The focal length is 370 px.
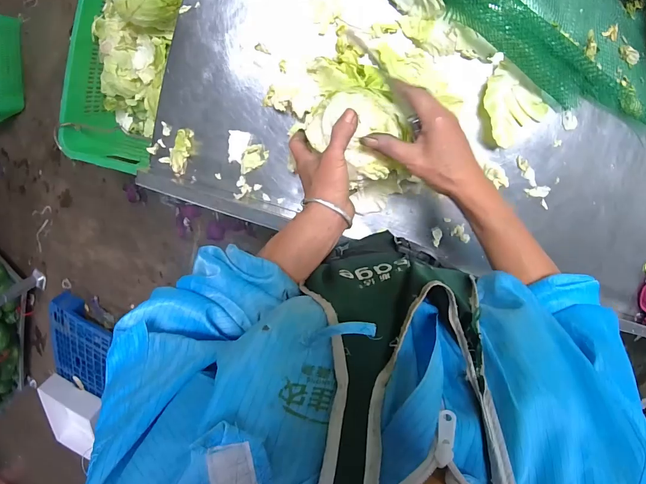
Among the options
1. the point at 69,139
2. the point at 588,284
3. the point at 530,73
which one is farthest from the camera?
the point at 69,139

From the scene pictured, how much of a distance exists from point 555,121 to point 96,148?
969mm

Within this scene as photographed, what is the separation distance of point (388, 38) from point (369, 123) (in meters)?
0.16

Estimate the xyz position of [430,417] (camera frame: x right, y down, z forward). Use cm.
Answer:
(6.0, 9.8, 18.3)

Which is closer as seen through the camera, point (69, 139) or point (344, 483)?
point (344, 483)

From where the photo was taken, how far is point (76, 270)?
1.43 meters

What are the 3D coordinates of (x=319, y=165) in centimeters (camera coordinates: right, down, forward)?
(-0.4, -8.1, 38.5)

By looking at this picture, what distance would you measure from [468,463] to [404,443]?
1.73 inches

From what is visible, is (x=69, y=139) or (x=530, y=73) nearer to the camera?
(x=530, y=73)

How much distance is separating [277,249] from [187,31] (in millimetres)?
361

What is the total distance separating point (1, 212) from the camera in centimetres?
143.8

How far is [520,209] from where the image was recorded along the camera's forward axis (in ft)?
1.62

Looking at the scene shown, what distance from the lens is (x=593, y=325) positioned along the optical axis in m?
0.27

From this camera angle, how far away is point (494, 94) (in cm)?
42.6

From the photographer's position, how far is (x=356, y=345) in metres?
0.24

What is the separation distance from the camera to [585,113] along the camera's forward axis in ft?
1.40

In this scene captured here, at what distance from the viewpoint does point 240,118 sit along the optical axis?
1.653ft

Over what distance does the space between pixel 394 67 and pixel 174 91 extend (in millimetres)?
323

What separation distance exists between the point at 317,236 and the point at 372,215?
0.566 feet

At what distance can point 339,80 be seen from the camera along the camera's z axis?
0.43 m

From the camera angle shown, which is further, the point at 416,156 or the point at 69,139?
the point at 69,139

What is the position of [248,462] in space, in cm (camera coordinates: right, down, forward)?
(-3.4, 10.6, 15.0)

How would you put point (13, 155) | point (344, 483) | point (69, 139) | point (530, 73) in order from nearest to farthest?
point (344, 483) < point (530, 73) < point (69, 139) < point (13, 155)
